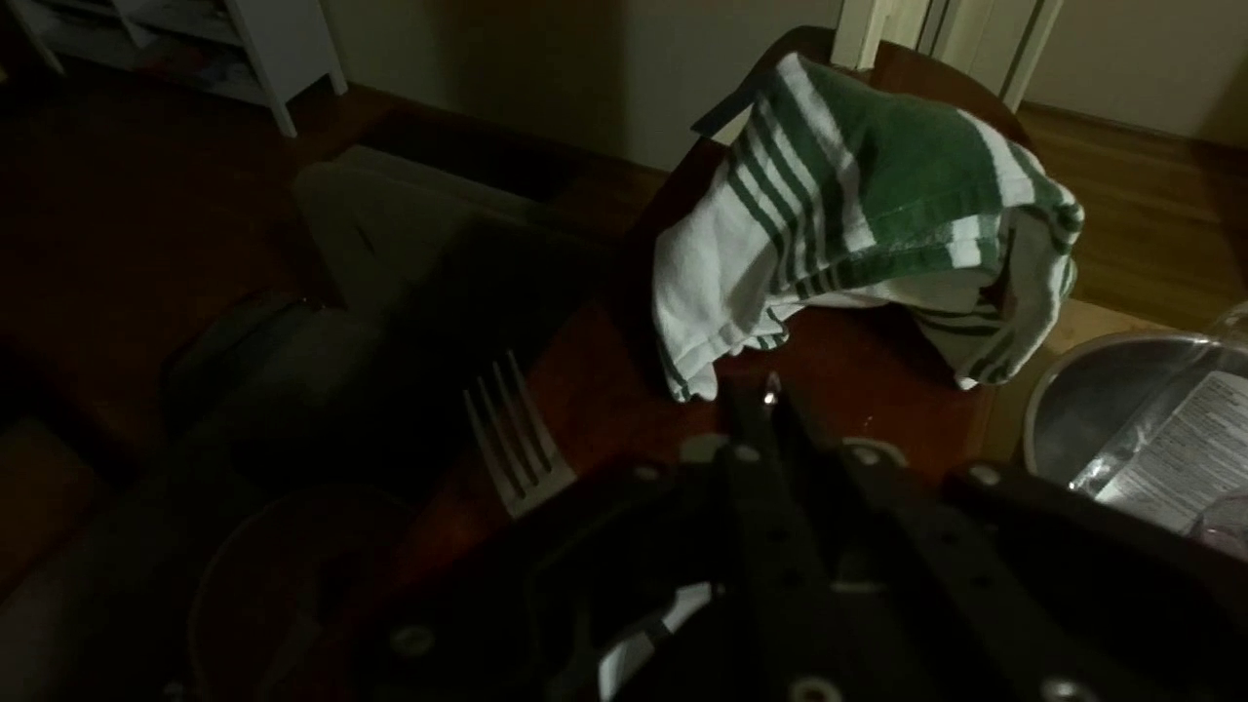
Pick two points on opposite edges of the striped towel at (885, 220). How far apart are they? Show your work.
Real span ≈ 19.7 cm
Opposite edges: (666, 231), (1082, 211)
Apparent span = √((1082 − 666)² + (231 − 211)²) = 416 px
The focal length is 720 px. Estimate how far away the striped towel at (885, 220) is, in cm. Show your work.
Distance = focal length × real span / apparent span = 720 × 19.7 / 416 = 34.1 cm
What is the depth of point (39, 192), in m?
2.256
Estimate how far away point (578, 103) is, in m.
2.290
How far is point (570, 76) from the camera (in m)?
2.238
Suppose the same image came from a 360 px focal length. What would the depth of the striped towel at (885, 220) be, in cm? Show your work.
Distance = focal length × real span / apparent span = 360 × 19.7 / 416 = 17.0 cm
